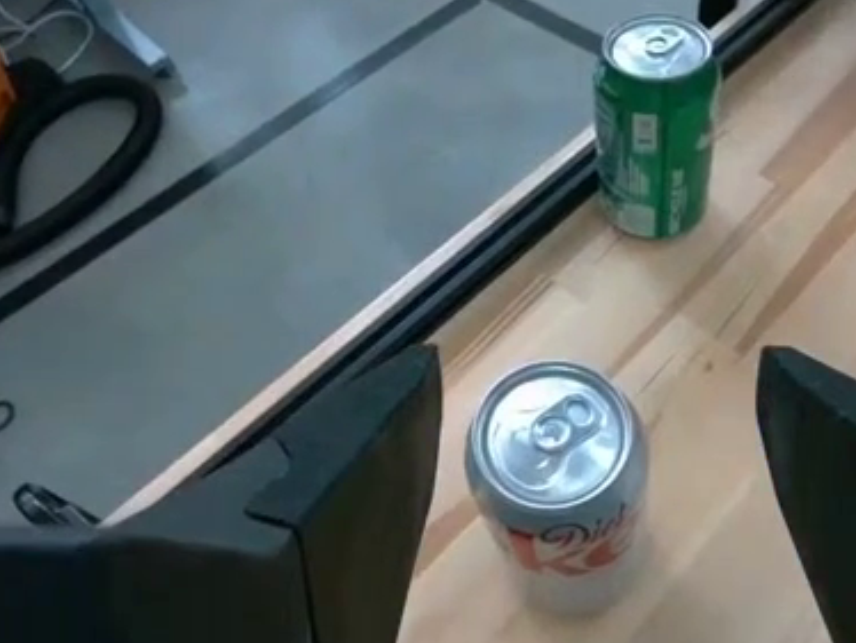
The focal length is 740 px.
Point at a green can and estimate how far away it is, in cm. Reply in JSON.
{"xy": [655, 126], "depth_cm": 37.1}
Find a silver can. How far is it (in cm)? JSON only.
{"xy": [548, 467], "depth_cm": 24.1}
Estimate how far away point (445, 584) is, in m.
0.338
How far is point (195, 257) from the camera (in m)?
1.614
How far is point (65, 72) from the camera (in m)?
2.056
